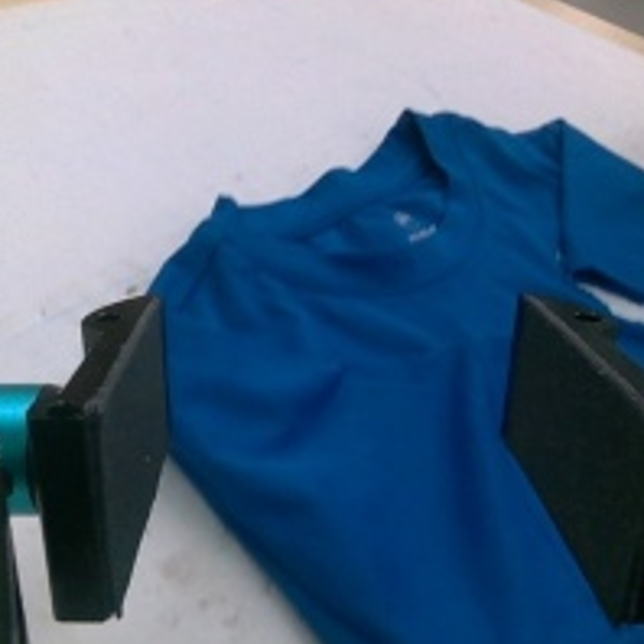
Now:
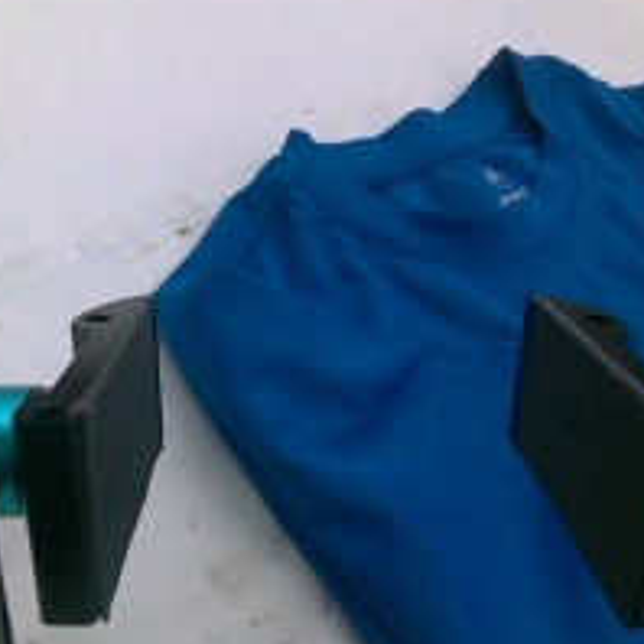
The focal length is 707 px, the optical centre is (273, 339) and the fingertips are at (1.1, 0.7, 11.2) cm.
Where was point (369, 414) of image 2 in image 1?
[296, 424]
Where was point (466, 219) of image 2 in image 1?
[380, 257]
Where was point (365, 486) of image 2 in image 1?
[291, 481]
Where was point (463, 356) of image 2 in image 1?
[380, 371]
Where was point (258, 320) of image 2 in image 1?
[197, 354]
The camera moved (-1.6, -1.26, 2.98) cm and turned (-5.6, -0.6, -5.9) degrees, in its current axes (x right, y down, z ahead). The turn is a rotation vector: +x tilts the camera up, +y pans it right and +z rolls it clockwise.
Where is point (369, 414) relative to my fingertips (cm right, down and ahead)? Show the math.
Same point in image 1: (296, 424)
Lens distortion: small
With the camera's turn undone = (296, 424) rotated by (5.6, 0.6, 5.9) degrees = (298, 357)
Disparity in x = 298 - 369 = -71 px
Pixels from centre = 298 - 273 = 25 px
Depth = (focal length * move right - pixels from centre * move ahead) / disparity = (707 * (-1.6) - 25 * 2.98) / (-71) = (-1131.2 - 74.5) / (-71) = -1205.7 / (-71) = 17.0 cm
Right of the camera = (x - centre x) * depth / focal length = (369 - 273) * 17.0 / 707 = 2.3 cm
Down from the camera = (y - centre y) * depth / focal length = (414 - 339) * 17.0 / 707 = 1.8 cm
Offset = (right, down, depth) - fingertips = (2.3, 1.8, 17.0) - (1.1, 0.7, 11.2) = (1.2, 1.1, 5.8) cm
Would the fingertips close on that exact spot? no
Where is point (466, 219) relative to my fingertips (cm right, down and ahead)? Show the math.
Same point in image 1: (380, 257)
Lens distortion: small
With the camera's turn undone = (380, 257) rotated by (5.6, 0.6, 5.9) degrees = (401, 198)
Disparity in x = 401 - 466 = -65 px
Pixels from centre = 401 - 273 = 128 px
Depth = (focal length * move right - pixels from centre * move ahead) / disparity = (707 * (-1.6) - 128 * 2.98) / (-65) = (-1131.2 - 381.44) / (-65) = -1512.64 / (-65) = 23.3 cm
Right of the camera = (x - centre x) * depth / focal length = (466 - 273) * 23.3 / 707 = 6.4 cm
Down from the camera = (y - centre y) * depth / focal length = (219 - 339) * 23.3 / 707 = -4.0 cm
Offset = (right, down, depth) - fingertips = (6.4, -4.0, 23.3) - (1.1, 0.7, 11.2) = (5.3, -4.7, 12.1) cm
Would the fingertips close on that exact spot? no
